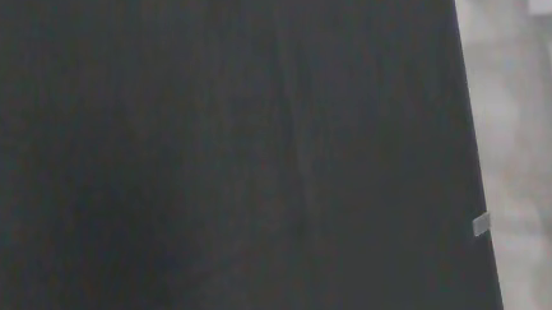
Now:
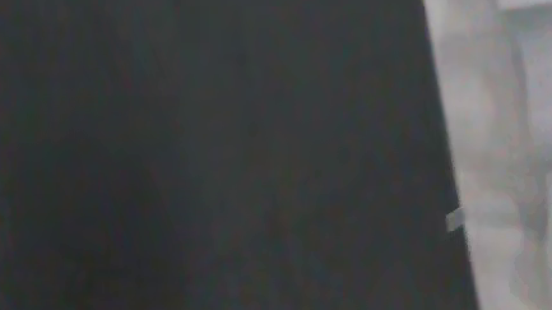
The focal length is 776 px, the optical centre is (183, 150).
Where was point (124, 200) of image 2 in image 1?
[150, 189]
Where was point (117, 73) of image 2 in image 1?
[147, 60]
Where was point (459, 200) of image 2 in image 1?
[486, 206]
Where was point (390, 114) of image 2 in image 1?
[418, 115]
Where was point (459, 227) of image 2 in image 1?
[485, 233]
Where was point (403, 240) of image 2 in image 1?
[428, 243]
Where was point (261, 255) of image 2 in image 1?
[286, 252]
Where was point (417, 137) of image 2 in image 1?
[444, 139]
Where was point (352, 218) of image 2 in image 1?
[377, 219]
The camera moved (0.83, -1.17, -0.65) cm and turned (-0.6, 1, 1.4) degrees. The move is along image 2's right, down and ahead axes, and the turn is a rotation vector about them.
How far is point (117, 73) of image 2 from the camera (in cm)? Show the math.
In image 1: (147, 60)
Lens distortion: small
Without the rotation = (147, 60) rotated by (0.6, -1, -1.4) degrees = (131, 53)
Parallax in y = 53 - 73 = -20 px
Pixels from centre = 53 - 150 = -97 px
Depth = (focal length * move down - pixels from centre * move ahead) / parallax = (776 * (-1.17) - (-97) * (-0.65)) / (-20) = (-907.92 - 63.05) / (-20) = -970.97 / (-20) = 48.5 cm
